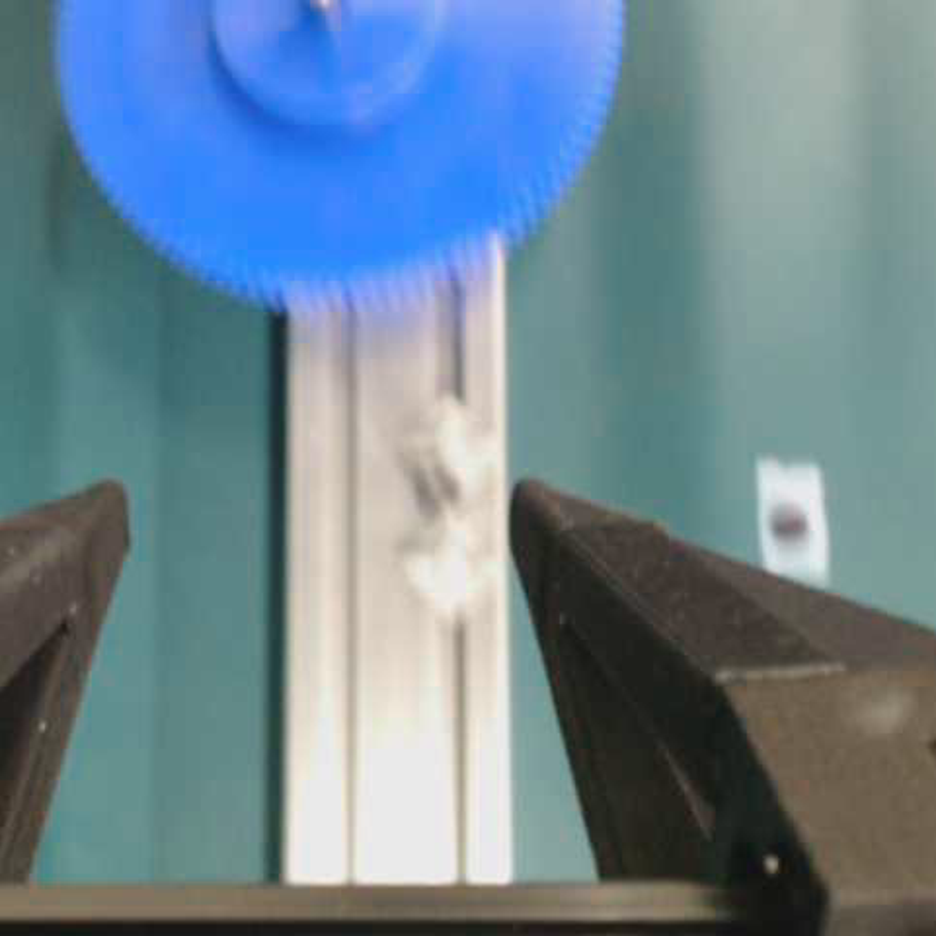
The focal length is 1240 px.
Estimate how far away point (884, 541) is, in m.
0.34
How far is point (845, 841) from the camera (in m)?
0.08
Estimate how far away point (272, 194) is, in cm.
33.4
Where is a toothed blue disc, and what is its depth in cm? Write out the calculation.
Position in the image: (291, 147)
Edge pixels: (82, 153), (587, 153)
Size in the image = 587 − 82 = 505 px
True size ≈ 13.8 cm
Distance from the camera = focal length × true size / size in the image = 1240 × 13.8 / 505 = 33.9 cm
